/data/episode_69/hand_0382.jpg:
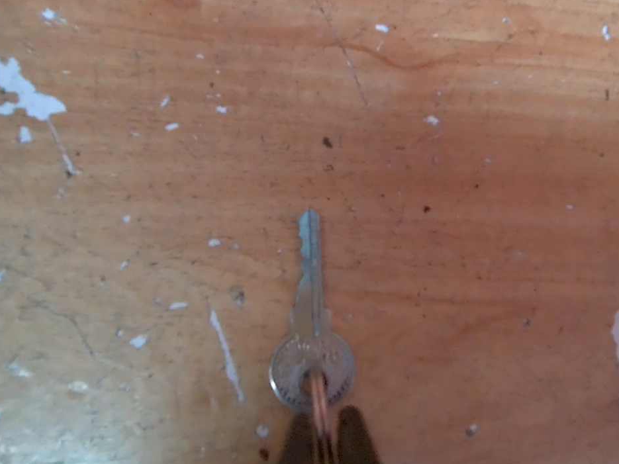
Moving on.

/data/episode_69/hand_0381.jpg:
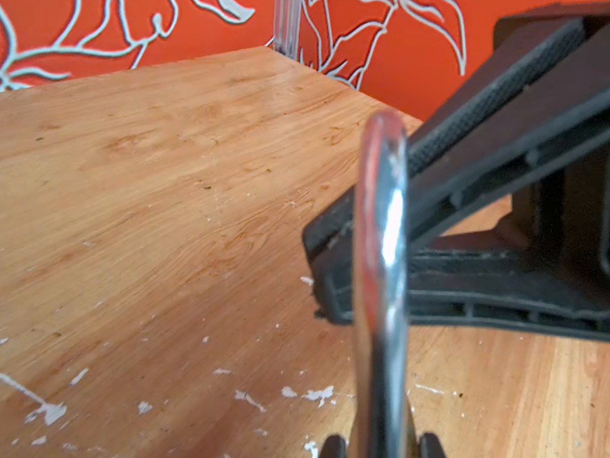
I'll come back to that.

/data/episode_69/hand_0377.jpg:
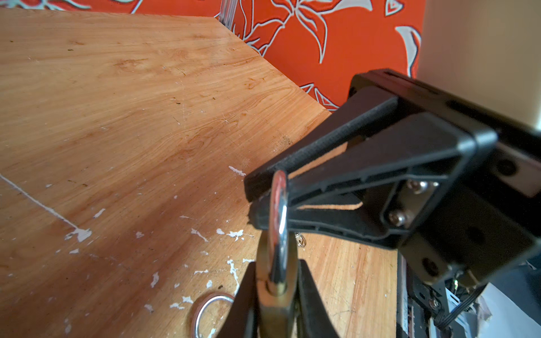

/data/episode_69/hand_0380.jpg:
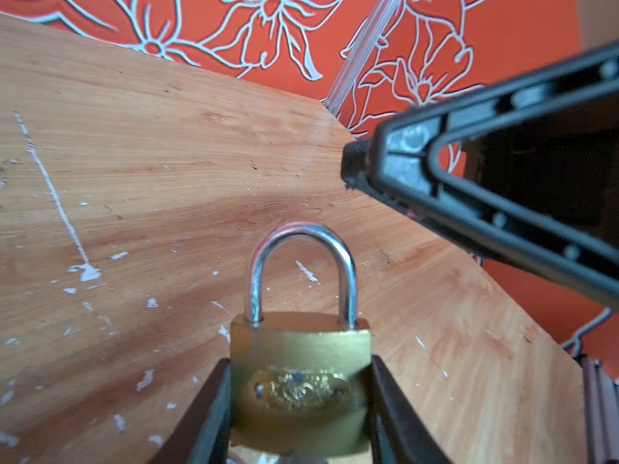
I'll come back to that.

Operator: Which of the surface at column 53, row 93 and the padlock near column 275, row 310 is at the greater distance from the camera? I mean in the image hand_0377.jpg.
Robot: The surface at column 53, row 93
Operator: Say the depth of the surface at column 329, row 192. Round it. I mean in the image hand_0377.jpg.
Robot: Approx. 3 inches
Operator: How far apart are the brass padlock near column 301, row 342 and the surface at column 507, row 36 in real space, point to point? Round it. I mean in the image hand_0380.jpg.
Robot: Approx. 26 inches
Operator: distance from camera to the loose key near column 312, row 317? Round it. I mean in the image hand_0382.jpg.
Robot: Approx. 4 inches
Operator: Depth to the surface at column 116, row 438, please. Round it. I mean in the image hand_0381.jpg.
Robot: Approx. 9 inches
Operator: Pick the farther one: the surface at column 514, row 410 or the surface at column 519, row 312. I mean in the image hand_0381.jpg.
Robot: The surface at column 514, row 410
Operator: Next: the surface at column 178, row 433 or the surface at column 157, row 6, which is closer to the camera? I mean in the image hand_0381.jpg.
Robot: The surface at column 178, row 433
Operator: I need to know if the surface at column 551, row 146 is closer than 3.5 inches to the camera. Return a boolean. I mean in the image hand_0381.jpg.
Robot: True
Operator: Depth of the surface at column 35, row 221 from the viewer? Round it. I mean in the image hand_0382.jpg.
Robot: Approx. 4 inches
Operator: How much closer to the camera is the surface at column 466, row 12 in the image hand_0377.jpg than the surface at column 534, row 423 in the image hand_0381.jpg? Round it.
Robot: 7 inches
